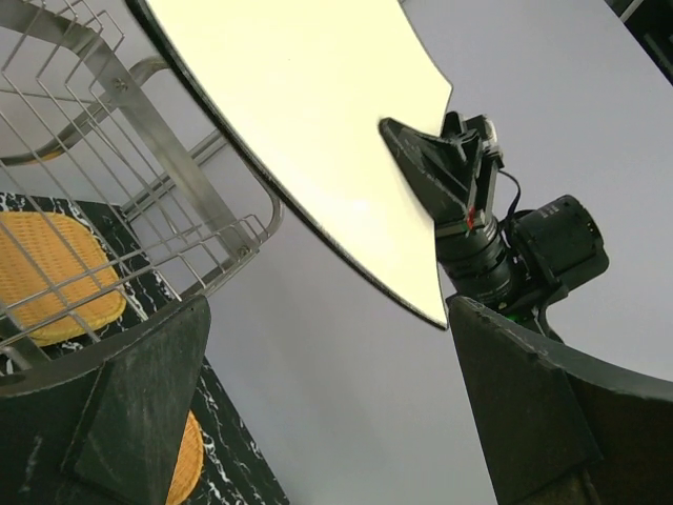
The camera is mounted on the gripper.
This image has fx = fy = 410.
Query: Which is farther out, the spot at (248,82) or the spot at (4,368)? Reply in plain English.
Result: Between the spot at (248,82) and the spot at (4,368), the greater distance from the camera belongs to the spot at (4,368).
Query: Roughly how far is the spot at (455,55) from the spot at (259,94) in the actual scene? Reply in plain English.
Result: The vector from the spot at (455,55) to the spot at (259,94) has a length of 666 mm.
Query: Is the spot at (455,55) less than 900 mm away from where the picture was taken? Reply YES or NO.
Result: YES.
Query: Tell which is farther away: the spot at (204,21) or the spot at (606,207). Reply in plain English.
Result: Of the spot at (204,21) and the spot at (606,207), the one farther from the camera is the spot at (606,207).
Query: the spot at (643,397) or the spot at (259,94) nearer to camera
Reply in plain English.
Result: Looking at the spot at (643,397) and the spot at (259,94), what sits nearer the lens is the spot at (643,397).
Query: Q: distance between the spot at (248,82) and the spot at (606,207)? Reply in plain English.
Result: In the real scene, the spot at (248,82) and the spot at (606,207) are separated by 680 mm, point to point.
Query: How far is it from the spot at (643,397) over to the spot at (4,368)? Reply in plain English.
Result: The distance of the spot at (643,397) from the spot at (4,368) is about 638 mm.
